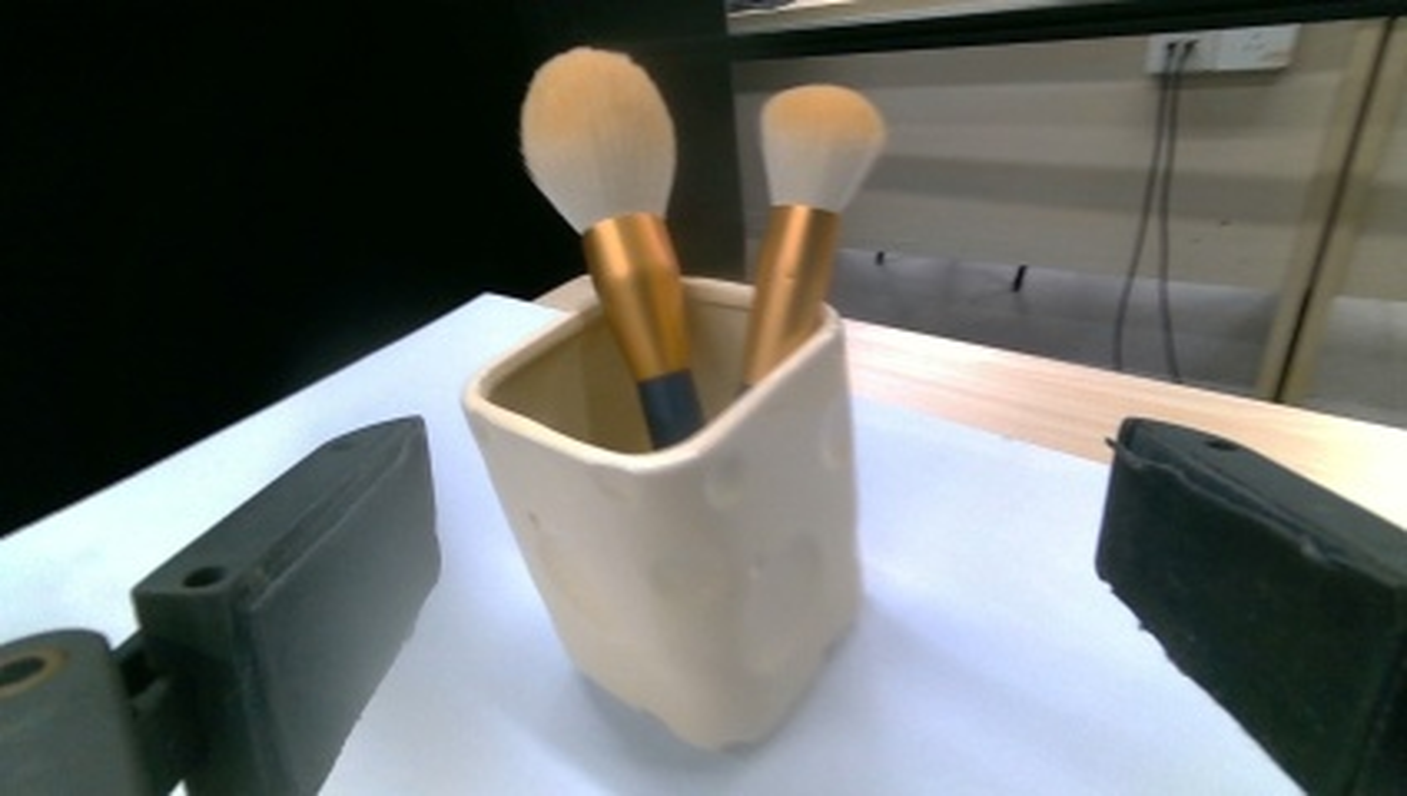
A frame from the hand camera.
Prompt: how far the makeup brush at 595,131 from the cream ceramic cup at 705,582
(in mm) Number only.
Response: 120

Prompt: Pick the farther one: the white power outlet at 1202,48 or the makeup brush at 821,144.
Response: white power outlet

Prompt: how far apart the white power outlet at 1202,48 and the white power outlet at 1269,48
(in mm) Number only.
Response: 76

